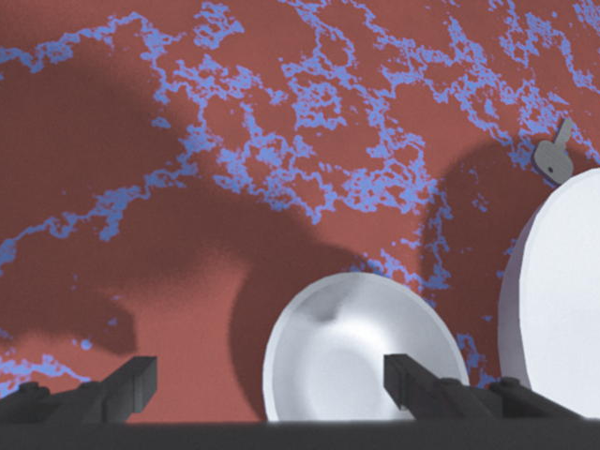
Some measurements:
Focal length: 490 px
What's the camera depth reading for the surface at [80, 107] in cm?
About 21 cm.

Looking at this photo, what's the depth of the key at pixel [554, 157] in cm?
31 cm or so.

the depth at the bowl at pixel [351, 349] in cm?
Its depth is about 20 cm.

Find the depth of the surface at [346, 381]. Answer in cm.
20 cm, roughly.

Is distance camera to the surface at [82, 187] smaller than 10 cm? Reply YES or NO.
NO

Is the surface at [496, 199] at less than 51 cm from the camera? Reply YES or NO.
YES

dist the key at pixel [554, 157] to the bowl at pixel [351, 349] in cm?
Straight line: 19 cm.

